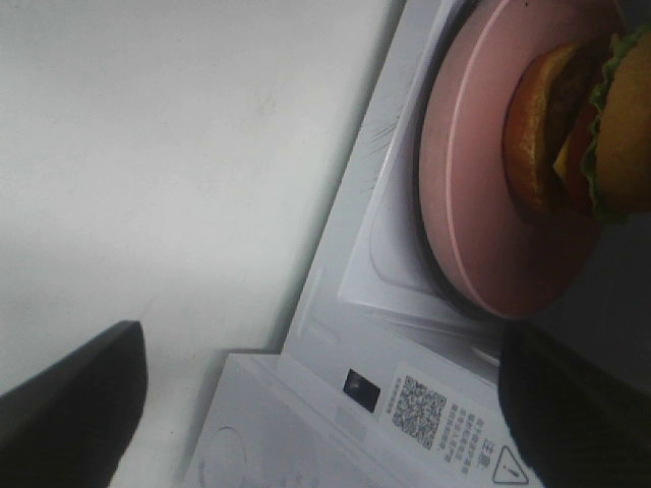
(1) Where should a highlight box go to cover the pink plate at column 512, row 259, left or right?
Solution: right
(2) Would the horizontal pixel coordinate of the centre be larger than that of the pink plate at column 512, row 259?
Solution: no
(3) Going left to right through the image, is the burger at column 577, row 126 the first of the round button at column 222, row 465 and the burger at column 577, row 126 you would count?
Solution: no
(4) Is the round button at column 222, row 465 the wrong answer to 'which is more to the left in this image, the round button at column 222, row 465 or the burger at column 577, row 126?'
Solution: no
